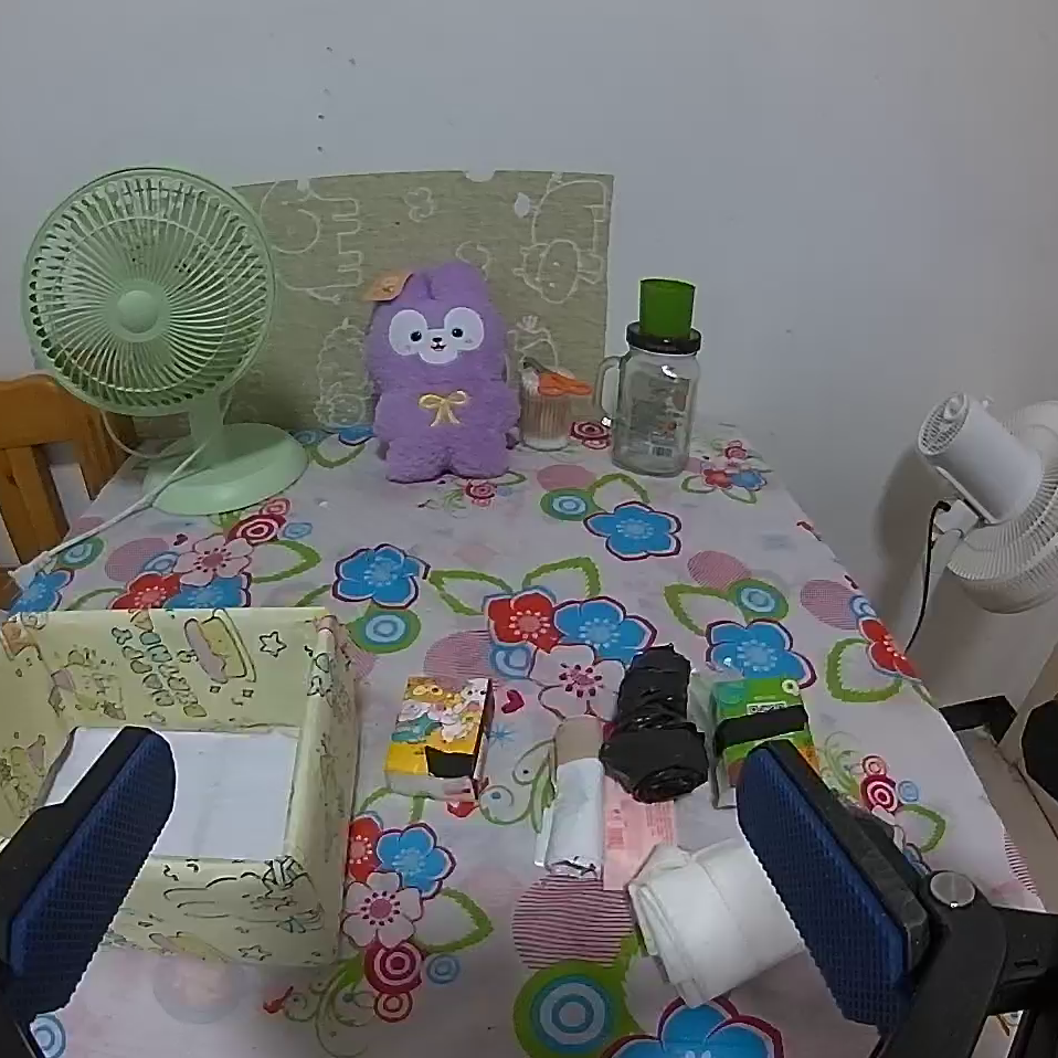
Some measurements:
Test: the purple plush rabbit width greater than 0.06 m?
yes
What distance separates the pale yellow cartoon-print fabric box from the camera (meters)?
roughly 0.359 m
I'd like the distance from the camera to the purple plush rabbit. Use meters.
roughly 0.641 m
